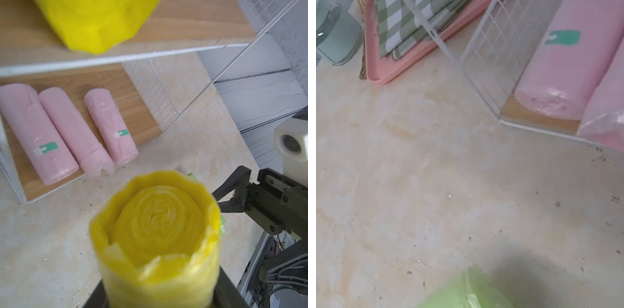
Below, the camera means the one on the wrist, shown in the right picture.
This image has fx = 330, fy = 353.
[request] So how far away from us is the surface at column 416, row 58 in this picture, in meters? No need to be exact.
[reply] 0.42 meters.
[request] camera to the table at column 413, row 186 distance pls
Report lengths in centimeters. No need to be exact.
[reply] 35 centimeters.
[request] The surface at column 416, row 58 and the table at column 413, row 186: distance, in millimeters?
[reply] 161 millimeters.
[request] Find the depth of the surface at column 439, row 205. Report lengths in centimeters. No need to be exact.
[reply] 32 centimeters.
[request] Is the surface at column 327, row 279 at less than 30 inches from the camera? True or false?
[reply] True.
